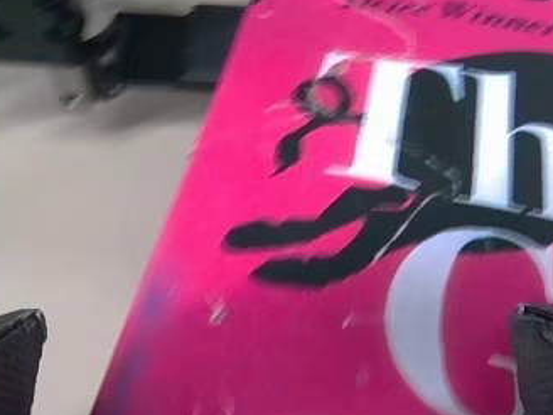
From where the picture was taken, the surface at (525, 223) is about 12.4cm away.
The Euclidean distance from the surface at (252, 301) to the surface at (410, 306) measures 2.7cm.
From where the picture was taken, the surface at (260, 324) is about 11.1cm away.
